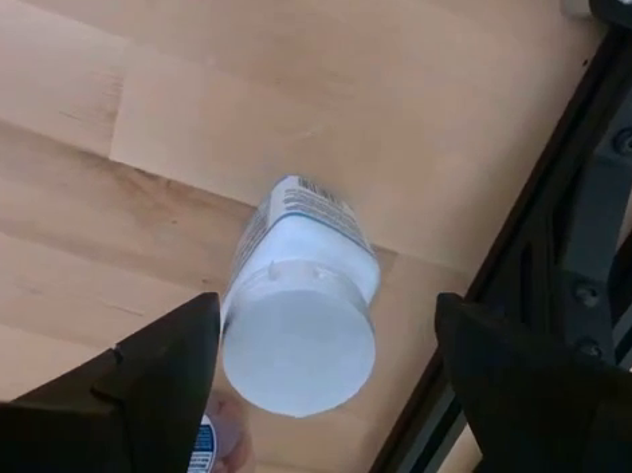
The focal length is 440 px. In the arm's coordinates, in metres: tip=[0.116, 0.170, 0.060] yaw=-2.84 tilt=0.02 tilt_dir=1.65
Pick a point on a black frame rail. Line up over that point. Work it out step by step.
Black frame rail: pixel (564, 271)
Where the gripper would land: (333, 310)
Error right in the picture ≈ 0.081 m
Error up in the picture ≈ -0.008 m, after correcting for the viewing angle (in raw pixels, the point is above the landing spot)
Picture right, in the arm's axes = (cos(yaw), sin(yaw)) = (cos(-2.84), sin(-2.84)) = (-0.955, -0.297)
Picture up, in the arm's axes = (-sin(yaw), cos(yaw)) = (0.297, -0.955)
Move = error right × picture right + error up × picture up = 0.081 × (-0.955, -0.297) + (-0.008) × (0.297, -0.955) = (-0.080, -0.016) m
New position = tip + move = (0.116, 0.170) + (-0.080, -0.016) = (0.036, 0.154) m
Distance to move = √((-0.080)² + (-0.016)²) = 0.082 m
Lined up to begin with (within 0.02 m)? 0.082 ≥ 0.02, so no
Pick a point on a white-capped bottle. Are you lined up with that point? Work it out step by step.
White-capped bottle: pixel (298, 312)
Where the gripper would land: (333, 310)
Error right in the picture ≈ -0.009 m
Error up in the picture ≈ 0.002 m
Picture right, in the arm's axes = (cos(yaw), sin(yaw)) = (cos(-2.84), sin(-2.84)) = (-0.955, -0.297)
Picture up, in the arm's axes = (-sin(yaw), cos(yaw)) = (0.297, -0.955)
Move = error right × picture right + error up × picture up = -0.009 × (-0.955, -0.297) + 0.002 × (0.297, -0.955) = (0.009, 0.001) m
New position = tip + move = (0.116, 0.170) + (0.009, 0.001) = (0.125, 0.171) m
Distance to move = √(0.009² + 0.001²) = 0.009 m
Lined up (within 0.02 m)? 0.009 < 0.02, so yes
